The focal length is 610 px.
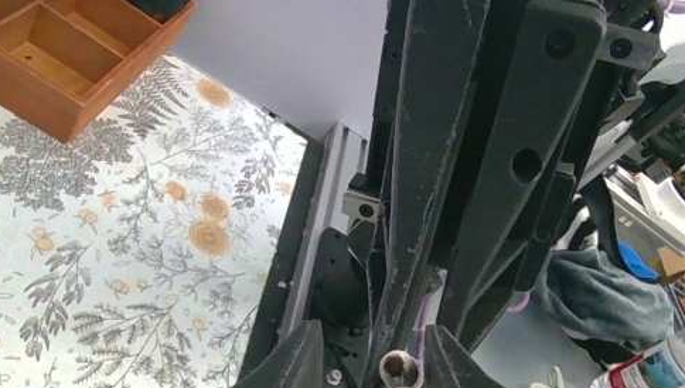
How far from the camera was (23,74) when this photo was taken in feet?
1.68

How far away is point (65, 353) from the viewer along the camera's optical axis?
0.42 metres

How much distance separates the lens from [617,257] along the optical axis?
837 millimetres

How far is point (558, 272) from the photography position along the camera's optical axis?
0.83 metres

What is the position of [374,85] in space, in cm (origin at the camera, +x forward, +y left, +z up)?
(79.6, -4.2, 13.7)

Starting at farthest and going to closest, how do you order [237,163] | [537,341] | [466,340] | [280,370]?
1. [537,341]
2. [237,163]
3. [466,340]
4. [280,370]

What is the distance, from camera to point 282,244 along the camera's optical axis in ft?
2.04

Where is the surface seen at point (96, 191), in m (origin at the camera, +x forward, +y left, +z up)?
(0.532, 0.207, 0.001)

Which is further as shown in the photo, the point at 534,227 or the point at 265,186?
the point at 265,186

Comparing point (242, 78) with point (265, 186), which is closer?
point (265, 186)

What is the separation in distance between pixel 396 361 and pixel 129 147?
19.23 inches

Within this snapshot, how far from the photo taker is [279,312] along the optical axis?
0.56 m

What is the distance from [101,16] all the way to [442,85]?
569 millimetres

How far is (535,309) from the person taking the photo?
32.42 inches

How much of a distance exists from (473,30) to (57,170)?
17.67 inches

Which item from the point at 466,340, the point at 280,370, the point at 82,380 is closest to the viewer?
the point at 280,370

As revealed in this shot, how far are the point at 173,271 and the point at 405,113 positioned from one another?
0.39m

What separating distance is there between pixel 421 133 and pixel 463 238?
0.104ft

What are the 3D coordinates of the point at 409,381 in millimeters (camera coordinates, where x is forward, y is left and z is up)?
(153, -17, -49)

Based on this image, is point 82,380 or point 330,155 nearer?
point 82,380

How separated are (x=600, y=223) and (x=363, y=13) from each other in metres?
0.44

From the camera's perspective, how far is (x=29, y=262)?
0.45 m

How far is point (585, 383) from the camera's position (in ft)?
2.54
